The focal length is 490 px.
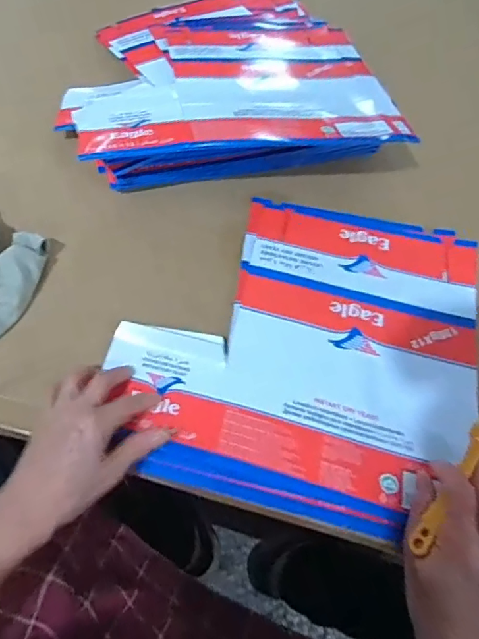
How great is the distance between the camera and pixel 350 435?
0.486m

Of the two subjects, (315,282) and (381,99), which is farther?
(381,99)

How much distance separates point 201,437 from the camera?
1.513 feet

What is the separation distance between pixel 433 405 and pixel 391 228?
195mm

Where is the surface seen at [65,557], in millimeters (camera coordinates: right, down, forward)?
(-155, 204, 464)

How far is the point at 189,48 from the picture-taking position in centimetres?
61.3

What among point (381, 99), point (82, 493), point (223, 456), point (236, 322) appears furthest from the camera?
point (381, 99)

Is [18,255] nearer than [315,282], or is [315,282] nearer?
[18,255]

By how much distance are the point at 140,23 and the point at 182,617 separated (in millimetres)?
742

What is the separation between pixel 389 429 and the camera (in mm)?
495

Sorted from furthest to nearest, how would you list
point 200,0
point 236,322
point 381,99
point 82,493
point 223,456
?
1. point 200,0
2. point 381,99
3. point 236,322
4. point 223,456
5. point 82,493

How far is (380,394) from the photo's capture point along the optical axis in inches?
19.99

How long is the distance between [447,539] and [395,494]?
0.054 meters

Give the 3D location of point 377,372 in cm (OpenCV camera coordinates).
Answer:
(13.2, 4.6, 51.8)

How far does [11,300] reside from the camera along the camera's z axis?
1.563ft

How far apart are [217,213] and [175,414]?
247 mm

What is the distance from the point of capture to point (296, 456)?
46.9 cm

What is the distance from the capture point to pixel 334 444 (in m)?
0.479

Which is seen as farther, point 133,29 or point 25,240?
point 133,29

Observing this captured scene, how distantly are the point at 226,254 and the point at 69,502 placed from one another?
320mm

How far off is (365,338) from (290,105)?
10.64 inches

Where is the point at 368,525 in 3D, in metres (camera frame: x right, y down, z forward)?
(0.103, 0.164, 0.462)

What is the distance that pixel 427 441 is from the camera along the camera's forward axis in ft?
1.622
